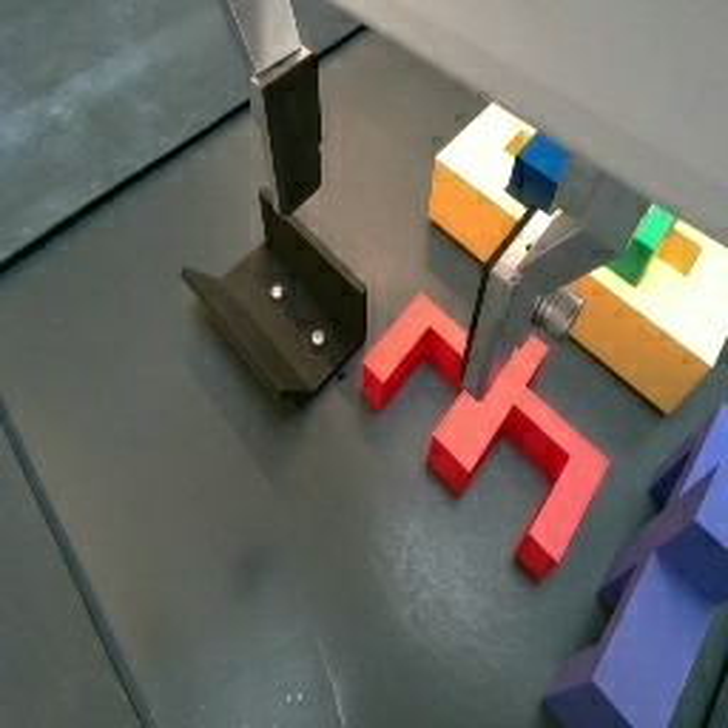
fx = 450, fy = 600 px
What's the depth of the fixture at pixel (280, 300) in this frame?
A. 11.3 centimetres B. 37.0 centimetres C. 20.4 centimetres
B
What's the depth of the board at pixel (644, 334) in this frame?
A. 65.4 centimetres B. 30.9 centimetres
B
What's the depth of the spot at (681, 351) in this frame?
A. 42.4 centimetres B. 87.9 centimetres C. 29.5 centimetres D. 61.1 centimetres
C
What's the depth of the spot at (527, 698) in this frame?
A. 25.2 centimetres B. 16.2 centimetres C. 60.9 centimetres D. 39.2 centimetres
A
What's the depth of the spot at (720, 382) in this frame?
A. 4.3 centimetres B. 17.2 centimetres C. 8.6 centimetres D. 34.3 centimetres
D
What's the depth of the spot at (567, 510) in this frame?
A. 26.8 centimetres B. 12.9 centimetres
A
